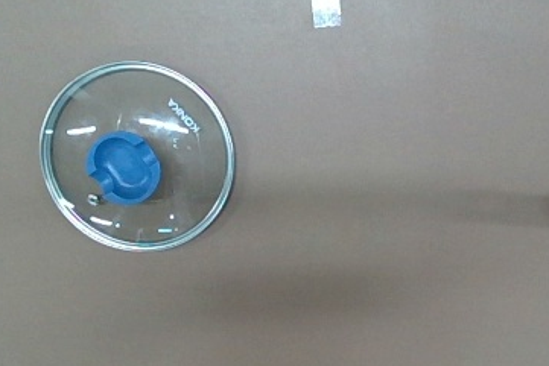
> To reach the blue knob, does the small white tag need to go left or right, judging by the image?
left
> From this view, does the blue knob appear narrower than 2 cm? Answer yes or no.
no
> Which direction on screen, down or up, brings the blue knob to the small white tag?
up
